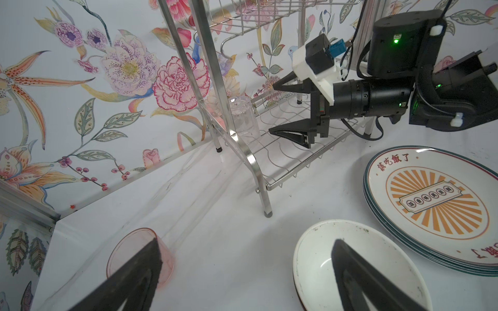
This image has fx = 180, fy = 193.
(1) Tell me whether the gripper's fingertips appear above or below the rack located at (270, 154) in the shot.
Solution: In the shot, the gripper's fingertips are below the rack located at (270, 154).
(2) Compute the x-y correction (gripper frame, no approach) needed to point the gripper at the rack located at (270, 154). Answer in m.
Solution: Move the gripper 0.067 metres right and 0.123 metres down.
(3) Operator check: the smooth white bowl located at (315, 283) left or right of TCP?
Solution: Hmm, right.
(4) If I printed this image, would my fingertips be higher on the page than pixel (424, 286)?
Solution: Yes.
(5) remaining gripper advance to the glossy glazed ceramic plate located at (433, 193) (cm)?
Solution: It's 16.9 centimetres.
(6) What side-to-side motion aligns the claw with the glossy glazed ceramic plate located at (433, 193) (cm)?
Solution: Around 31.9 centimetres right.
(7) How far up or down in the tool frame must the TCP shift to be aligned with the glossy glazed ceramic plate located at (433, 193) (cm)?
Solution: Move the gripper 10.5 centimetres down.
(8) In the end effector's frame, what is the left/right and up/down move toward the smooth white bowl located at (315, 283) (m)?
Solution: Shift 0.083 metres right and 0.136 metres down.
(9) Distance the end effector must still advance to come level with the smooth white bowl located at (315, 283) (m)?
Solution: Approx. 0.057 metres.
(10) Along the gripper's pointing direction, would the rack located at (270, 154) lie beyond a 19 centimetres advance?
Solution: Yes.
